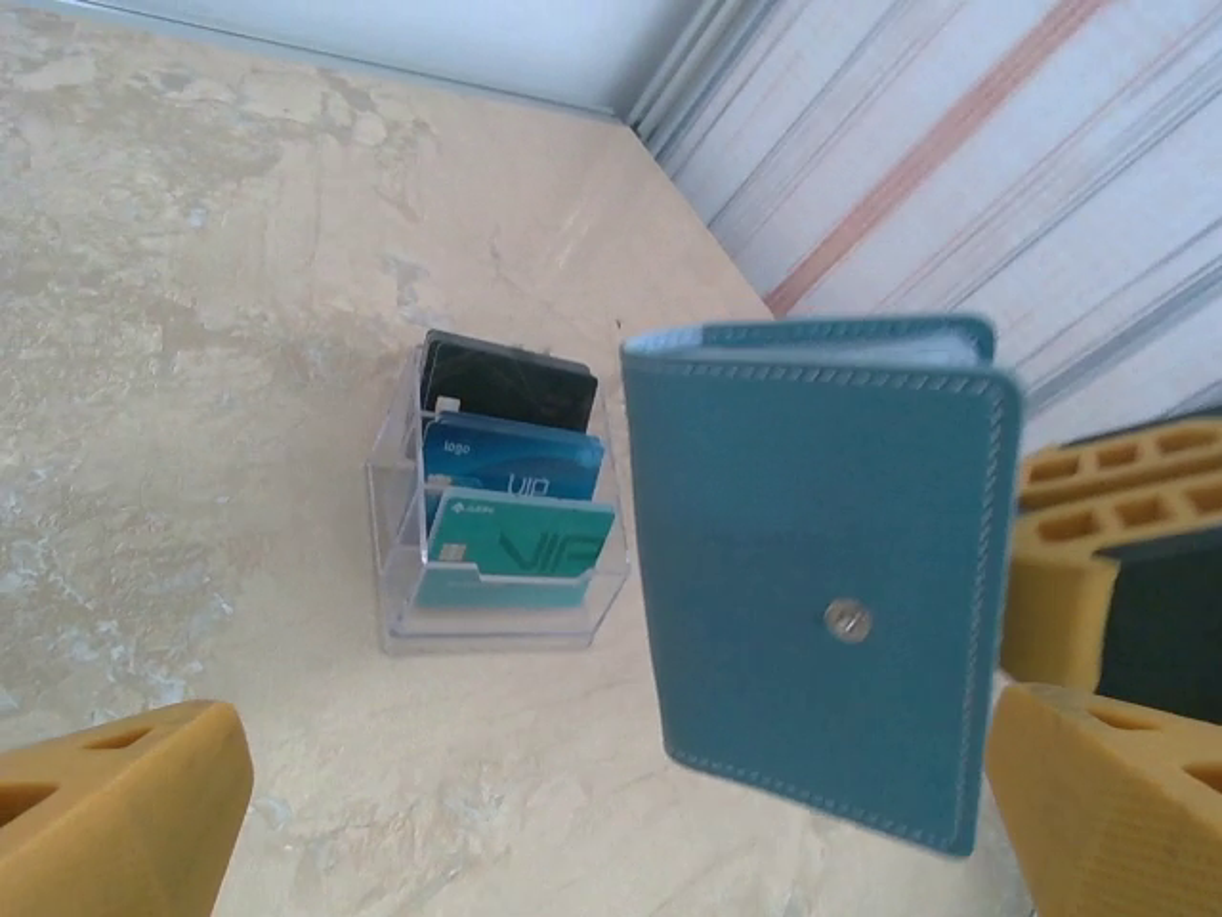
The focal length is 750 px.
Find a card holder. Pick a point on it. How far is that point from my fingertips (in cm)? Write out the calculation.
Where the fingertips would meet: at (609, 725), depth ≈ 9.4 cm
Card holder: at (821, 575), depth ≈ 14.6 cm
Forward = object depth − fingertip depth = 14.6 − 9.4 = 5.2 cm
Right of the fingertips ≈ 4.2 cm
Down from the fingertips ≈ -1.0 cm
Distance = √(forward² + right² + down²) = √(5.2² + 4.2² + (-1.0)²) = 6.8 cm
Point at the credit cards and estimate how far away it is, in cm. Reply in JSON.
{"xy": [508, 505], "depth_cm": 32.0}
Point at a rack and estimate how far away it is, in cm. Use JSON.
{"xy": [394, 516], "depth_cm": 34.1}
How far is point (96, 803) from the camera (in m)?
0.070
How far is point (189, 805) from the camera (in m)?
0.084
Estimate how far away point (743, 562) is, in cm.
15.6
